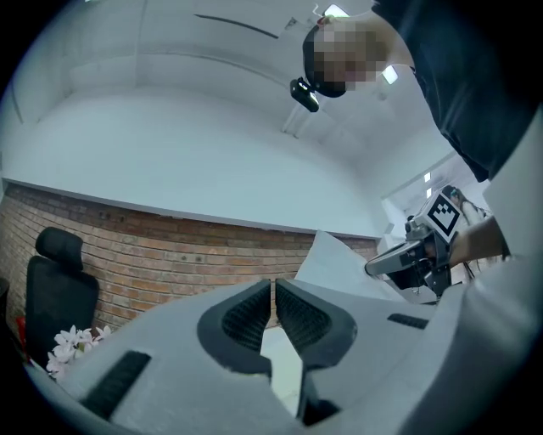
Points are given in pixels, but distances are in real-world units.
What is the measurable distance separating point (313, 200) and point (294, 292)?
1190 mm

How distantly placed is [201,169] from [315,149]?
1734 mm

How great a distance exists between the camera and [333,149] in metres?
2.104

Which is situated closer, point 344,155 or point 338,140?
point 338,140

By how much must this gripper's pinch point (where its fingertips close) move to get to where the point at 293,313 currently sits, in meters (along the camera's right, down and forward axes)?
(0.008, 0.017, -0.032)

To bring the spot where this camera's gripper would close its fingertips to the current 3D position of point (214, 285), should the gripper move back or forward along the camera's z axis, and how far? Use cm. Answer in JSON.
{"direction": "forward", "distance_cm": 53.5}

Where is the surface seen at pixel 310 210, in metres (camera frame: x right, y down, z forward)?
(0.354, -0.054, 1.103)

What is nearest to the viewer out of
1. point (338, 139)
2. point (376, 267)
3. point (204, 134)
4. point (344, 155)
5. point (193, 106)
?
point (376, 267)

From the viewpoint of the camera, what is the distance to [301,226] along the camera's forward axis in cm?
96.4

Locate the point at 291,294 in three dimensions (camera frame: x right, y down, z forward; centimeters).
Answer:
(1.4, 5.6, 8.2)

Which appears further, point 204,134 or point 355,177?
point 355,177

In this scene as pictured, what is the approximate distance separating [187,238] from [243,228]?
1.233ft

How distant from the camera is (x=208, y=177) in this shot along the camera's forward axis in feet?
2.551

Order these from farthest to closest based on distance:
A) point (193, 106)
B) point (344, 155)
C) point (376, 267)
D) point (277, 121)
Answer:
point (344, 155), point (277, 121), point (193, 106), point (376, 267)

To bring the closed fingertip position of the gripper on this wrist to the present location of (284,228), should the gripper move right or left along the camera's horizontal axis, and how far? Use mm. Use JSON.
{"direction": "right", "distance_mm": 90}

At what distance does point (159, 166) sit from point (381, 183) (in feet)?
9.909

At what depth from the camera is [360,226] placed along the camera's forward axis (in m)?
1.431

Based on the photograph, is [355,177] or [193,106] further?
[355,177]

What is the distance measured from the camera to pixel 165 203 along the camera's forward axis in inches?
22.71

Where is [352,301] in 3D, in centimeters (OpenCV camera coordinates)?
(5.0, 5.2, 6.2)

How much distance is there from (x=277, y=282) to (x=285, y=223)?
0.810 metres

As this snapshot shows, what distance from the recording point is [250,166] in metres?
1.004

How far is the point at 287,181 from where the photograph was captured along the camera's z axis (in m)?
1.132

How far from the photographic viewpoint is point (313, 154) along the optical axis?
5.600 ft

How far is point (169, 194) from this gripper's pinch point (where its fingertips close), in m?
0.790

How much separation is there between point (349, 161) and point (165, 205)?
3.068 metres

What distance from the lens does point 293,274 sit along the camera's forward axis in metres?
0.907
